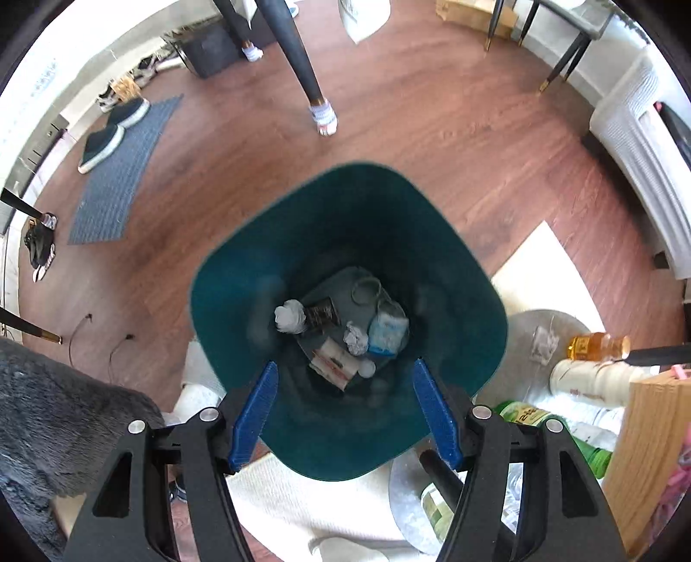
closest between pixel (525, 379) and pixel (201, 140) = pixel (525, 379)
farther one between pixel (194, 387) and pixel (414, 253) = pixel (194, 387)
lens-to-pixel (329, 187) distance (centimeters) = 23
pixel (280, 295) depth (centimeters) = 39
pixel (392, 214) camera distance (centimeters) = 27
